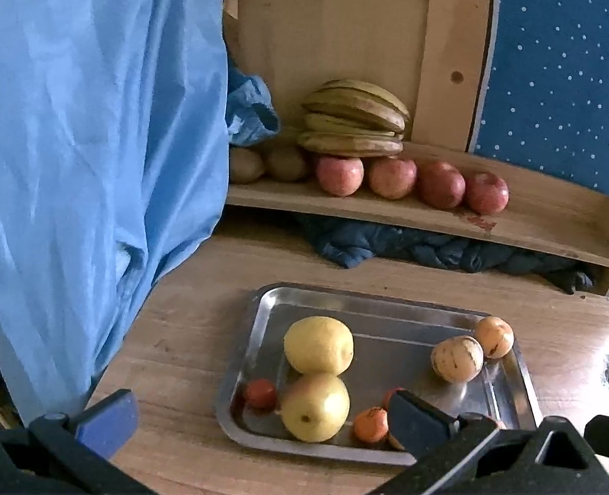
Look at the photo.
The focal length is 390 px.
how far away is point x=473, y=54 from the camera in this shot
(in mm) Number only. 487
how far away is point x=39, y=203 from the camera in this shot
(in mm) Number only. 257
how far away is point x=293, y=464 from the camera in this shot
(in mm) Number only. 272
how far away is point x=568, y=172 from the camera in this shot
(in mm) Number only. 560
how far away is point x=272, y=349 from the camera in this shot
(in mm) Number only. 375
how far away is point x=547, y=452 from the camera in this shot
(in mm) Number only. 73
Q: distance between point x=293, y=464 and point x=568, y=172? (in mm) Number only. 631
What's the depth of point x=374, y=321 in this frame? (in mm) Number only. 426
